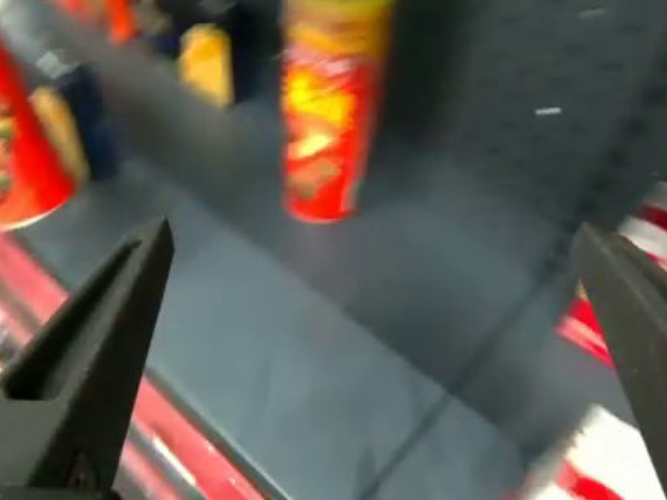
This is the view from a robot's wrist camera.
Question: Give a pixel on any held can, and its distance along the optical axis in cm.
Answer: no held can in this image

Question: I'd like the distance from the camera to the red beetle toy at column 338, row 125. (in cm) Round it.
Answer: red beetle toy not found

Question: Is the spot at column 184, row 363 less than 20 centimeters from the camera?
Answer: no

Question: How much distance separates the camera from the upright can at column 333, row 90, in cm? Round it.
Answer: 39

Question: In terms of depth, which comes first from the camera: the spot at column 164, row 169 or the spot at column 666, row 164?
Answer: spot at column 666, row 164

